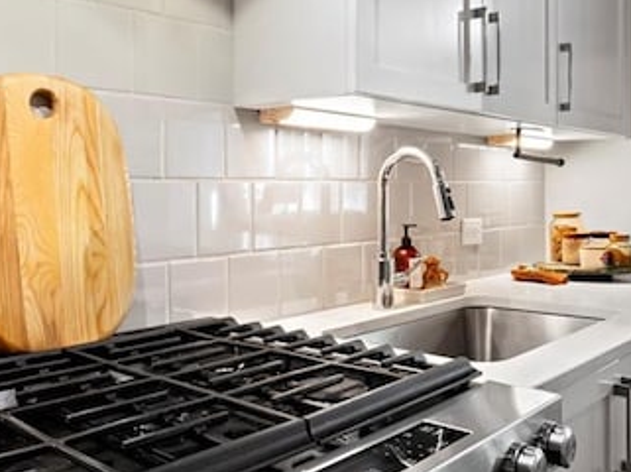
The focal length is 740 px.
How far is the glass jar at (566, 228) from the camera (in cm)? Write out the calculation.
Endpoints: (561, 211), (561, 262)
Physical size ≈ 16.9 cm
Size in the image = 262 - 211 = 51 px
Depth = focal length * physical size / size in the image = 740 * 16.9 / 51 = 245.2 cm
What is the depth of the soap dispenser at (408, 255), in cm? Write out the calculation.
Endpoints: (406, 223), (406, 287)
Physical size ≈ 15.3 cm
Size in the image = 287 - 223 = 64 px
Depth = focal length * physical size / size in the image = 740 * 15.3 / 64 = 176.9 cm
